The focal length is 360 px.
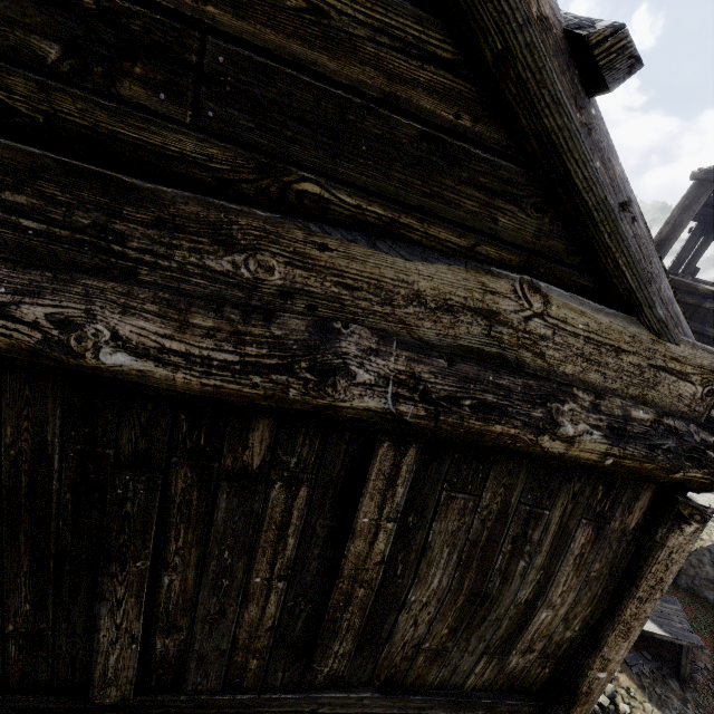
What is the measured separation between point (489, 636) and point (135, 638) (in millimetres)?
2181

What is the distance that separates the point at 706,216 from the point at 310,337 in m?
13.0

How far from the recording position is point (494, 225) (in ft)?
5.16

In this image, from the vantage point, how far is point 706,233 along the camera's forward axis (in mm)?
10164

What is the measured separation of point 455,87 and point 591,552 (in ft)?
8.84

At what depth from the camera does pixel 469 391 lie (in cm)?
164

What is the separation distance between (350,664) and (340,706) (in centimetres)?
38

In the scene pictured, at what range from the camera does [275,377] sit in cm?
147

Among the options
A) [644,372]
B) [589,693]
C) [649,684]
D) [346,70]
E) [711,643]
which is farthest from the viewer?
[711,643]

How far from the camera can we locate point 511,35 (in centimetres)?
119

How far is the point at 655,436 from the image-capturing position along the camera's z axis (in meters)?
1.92

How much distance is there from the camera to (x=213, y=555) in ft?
6.04

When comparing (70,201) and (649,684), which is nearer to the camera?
(70,201)

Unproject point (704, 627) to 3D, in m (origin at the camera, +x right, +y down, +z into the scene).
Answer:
(7.59, 5.91, 7.80)

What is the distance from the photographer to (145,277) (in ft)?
4.64

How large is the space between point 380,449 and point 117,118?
66.9 inches

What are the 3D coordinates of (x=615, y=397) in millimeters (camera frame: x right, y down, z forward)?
(1374, 217, 1899)

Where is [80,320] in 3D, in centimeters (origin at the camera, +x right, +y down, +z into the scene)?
(-104, -14, 134)

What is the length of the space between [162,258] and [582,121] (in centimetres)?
169

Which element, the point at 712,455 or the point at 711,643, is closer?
the point at 712,455

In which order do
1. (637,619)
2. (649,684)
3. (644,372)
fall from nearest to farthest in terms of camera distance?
1. (644,372)
2. (637,619)
3. (649,684)

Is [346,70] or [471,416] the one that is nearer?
[346,70]

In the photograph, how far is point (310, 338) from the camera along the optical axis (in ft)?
4.91
